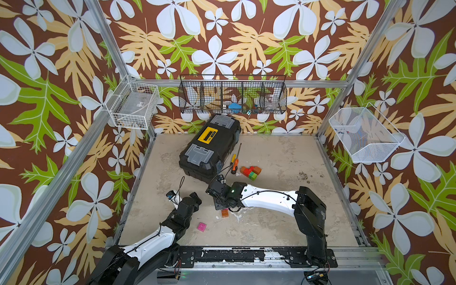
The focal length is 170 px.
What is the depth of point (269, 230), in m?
0.836
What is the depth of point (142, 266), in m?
0.492
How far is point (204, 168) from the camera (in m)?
0.859
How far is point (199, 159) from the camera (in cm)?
87.3
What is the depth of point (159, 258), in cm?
58.6
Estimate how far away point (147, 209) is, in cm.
89.7
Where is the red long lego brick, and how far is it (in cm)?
(247, 171), 102.4 cm
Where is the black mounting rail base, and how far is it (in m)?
(294, 258), 0.754 m
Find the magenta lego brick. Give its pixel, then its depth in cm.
(201, 226), 82.5 cm
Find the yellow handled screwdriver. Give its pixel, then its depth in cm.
(234, 157), 109.2 cm
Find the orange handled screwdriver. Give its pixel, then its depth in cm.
(235, 163), 105.7 cm
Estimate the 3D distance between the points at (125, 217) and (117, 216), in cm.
5.0
